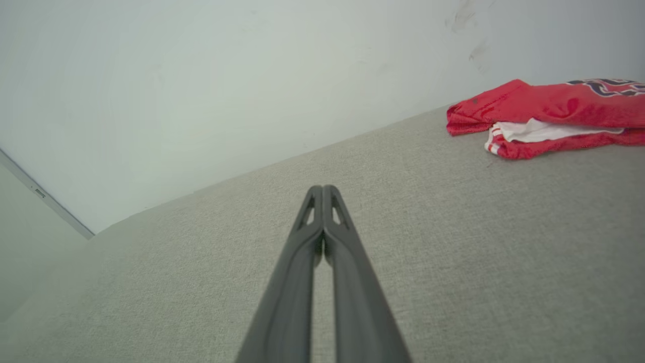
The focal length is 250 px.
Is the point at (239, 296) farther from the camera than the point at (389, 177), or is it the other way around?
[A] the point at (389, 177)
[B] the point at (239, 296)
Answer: [A]
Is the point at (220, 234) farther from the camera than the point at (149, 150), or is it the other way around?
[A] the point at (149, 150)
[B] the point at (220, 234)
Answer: [A]
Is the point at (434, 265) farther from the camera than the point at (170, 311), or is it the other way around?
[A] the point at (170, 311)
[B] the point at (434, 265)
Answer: [A]
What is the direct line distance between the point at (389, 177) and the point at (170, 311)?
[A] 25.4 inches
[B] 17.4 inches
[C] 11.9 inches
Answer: [C]
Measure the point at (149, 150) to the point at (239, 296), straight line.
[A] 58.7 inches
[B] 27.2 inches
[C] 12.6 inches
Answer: [B]
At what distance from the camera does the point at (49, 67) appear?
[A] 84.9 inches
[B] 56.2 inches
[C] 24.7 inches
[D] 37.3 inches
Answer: [C]
